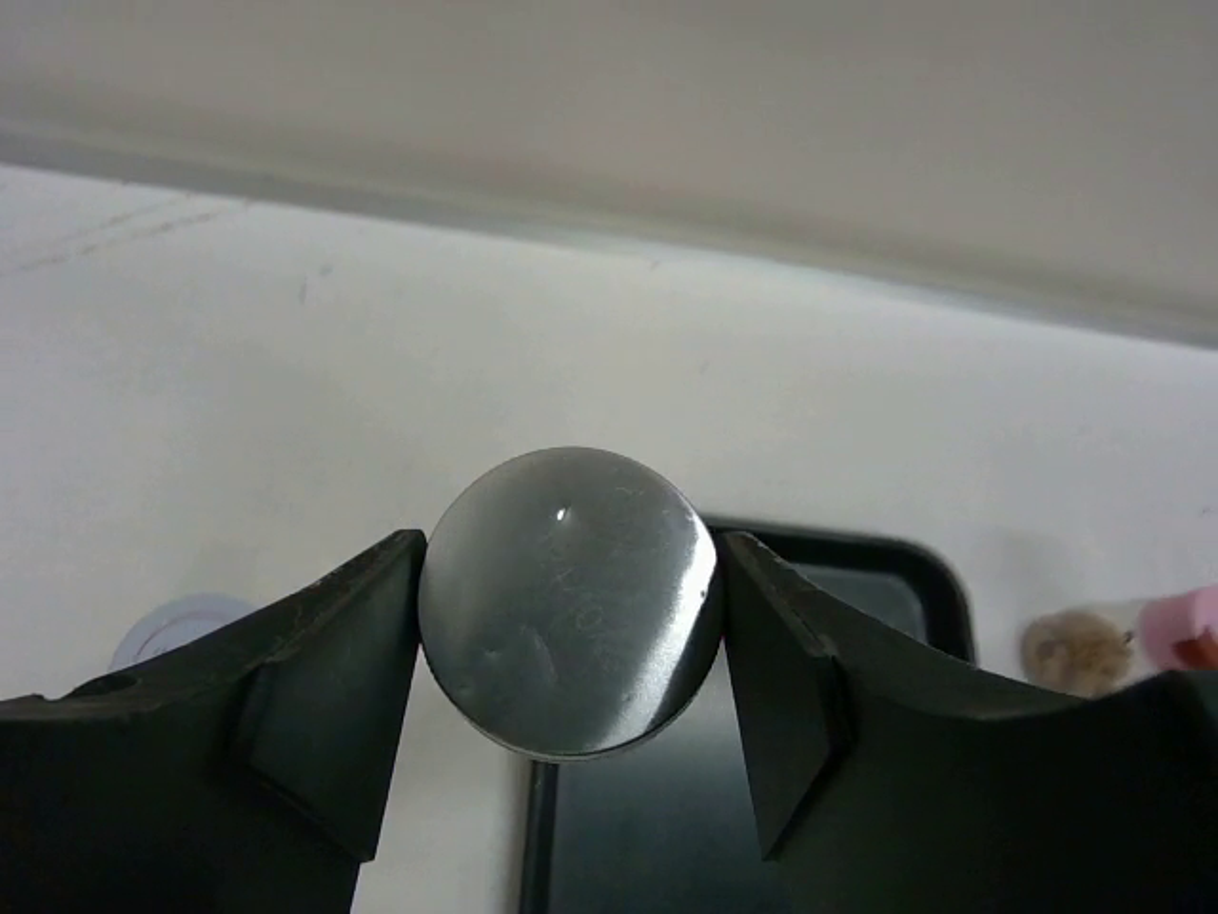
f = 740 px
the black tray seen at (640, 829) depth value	14 inches
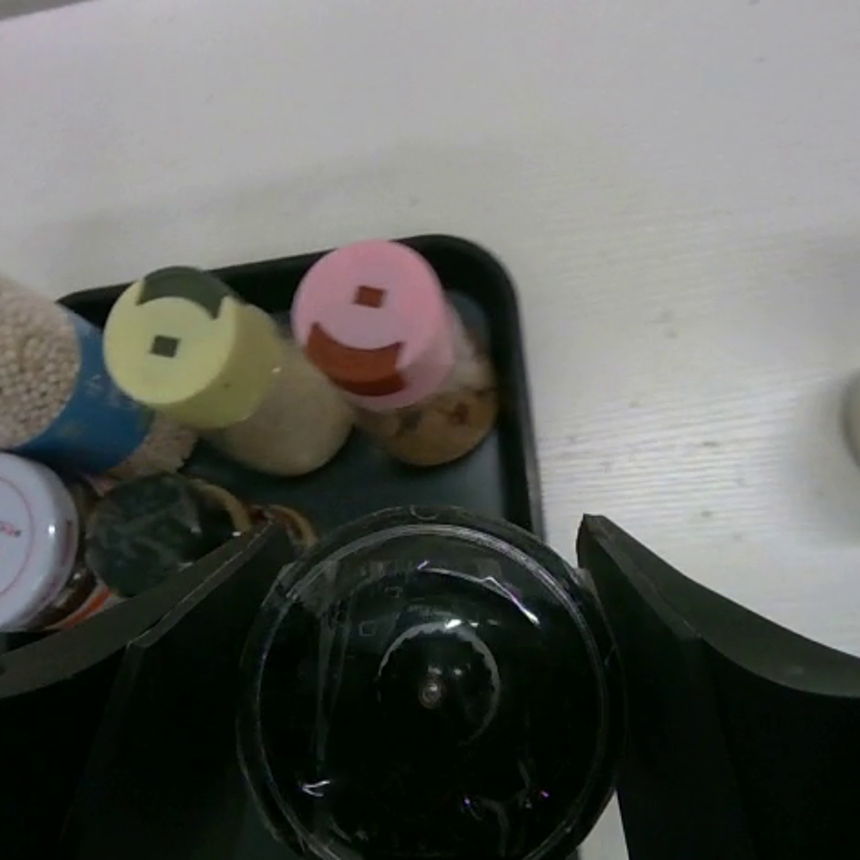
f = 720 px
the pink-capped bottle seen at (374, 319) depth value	9 inches
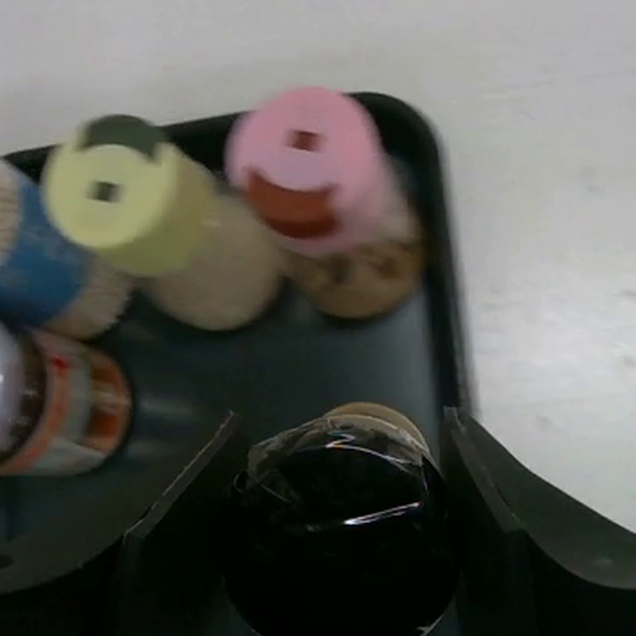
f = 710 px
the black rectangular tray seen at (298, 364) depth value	13 inches
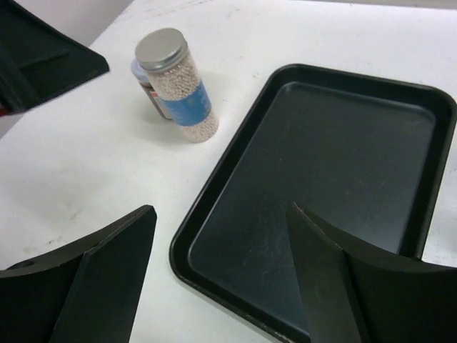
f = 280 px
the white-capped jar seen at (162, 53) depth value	12 inches
